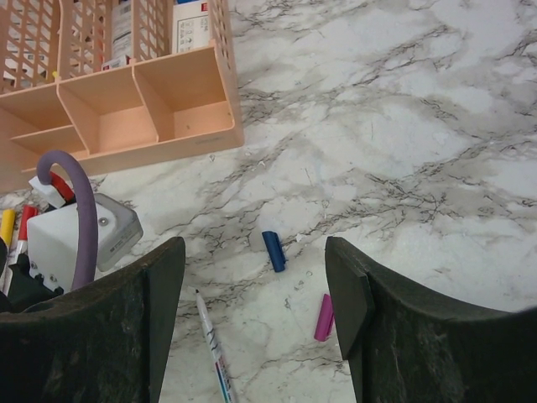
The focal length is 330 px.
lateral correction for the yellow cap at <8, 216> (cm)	left by 30
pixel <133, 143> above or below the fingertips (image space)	above
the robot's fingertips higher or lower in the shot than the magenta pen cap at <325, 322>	higher
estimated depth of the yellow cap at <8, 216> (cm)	38
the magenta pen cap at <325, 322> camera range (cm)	30
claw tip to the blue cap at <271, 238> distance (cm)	18
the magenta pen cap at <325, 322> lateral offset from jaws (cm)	right by 6
